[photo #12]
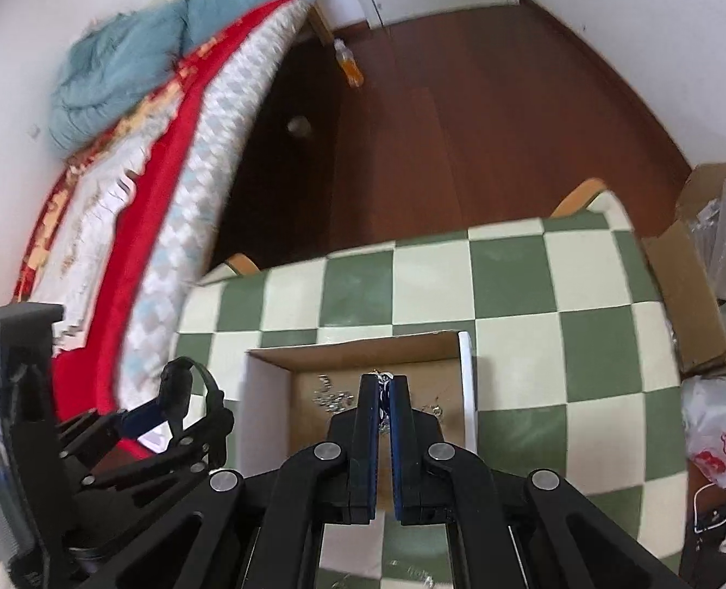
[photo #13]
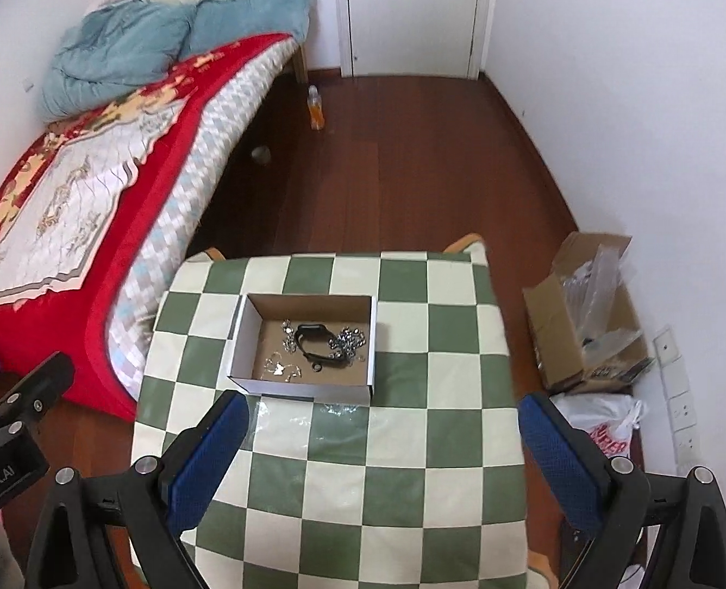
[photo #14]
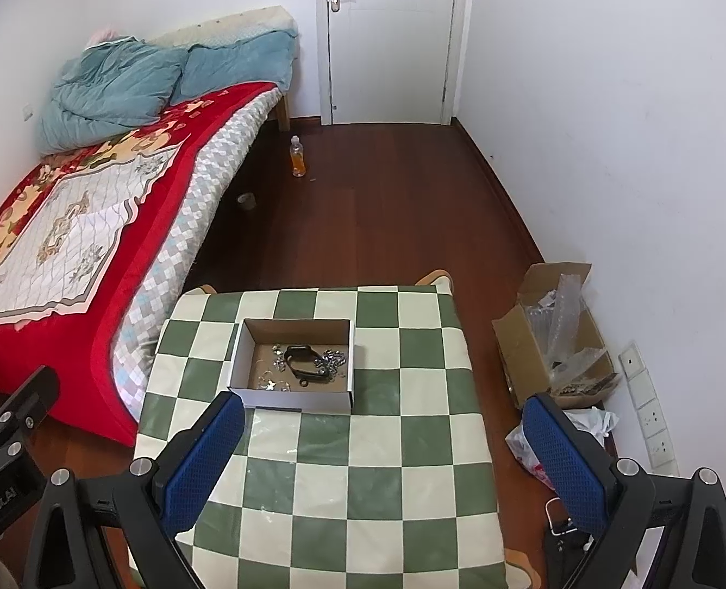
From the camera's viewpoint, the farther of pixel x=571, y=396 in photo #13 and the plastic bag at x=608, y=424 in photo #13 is pixel x=571, y=396 in photo #13.
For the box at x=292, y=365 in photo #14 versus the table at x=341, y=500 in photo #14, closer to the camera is the table.
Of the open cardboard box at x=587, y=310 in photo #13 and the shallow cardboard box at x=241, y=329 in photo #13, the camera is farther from the open cardboard box.
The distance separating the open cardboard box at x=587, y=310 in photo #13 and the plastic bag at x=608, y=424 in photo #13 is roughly 35.1cm.
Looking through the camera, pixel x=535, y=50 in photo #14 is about 97.4cm away.
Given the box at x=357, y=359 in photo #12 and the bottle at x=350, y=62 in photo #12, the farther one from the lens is the bottle.
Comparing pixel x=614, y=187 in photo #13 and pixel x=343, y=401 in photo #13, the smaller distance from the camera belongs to pixel x=343, y=401 in photo #13.
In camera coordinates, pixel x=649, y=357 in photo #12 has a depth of 20.6cm.
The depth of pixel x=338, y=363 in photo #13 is 45.6cm.
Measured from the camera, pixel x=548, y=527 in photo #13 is 62.6cm away.
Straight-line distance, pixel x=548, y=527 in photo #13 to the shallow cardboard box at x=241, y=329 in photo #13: 88.6cm.
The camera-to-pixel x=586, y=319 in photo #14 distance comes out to 86.4cm.
